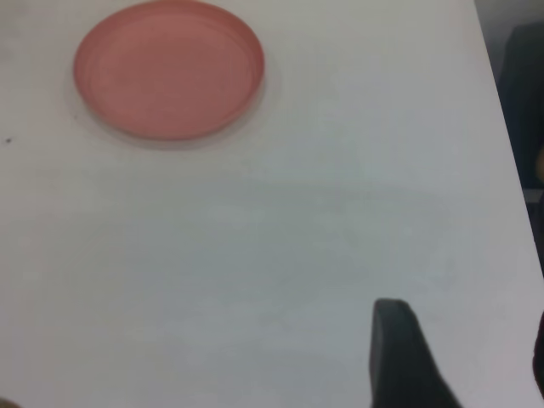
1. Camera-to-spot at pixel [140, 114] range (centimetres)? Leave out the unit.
55
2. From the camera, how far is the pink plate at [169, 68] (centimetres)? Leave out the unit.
58
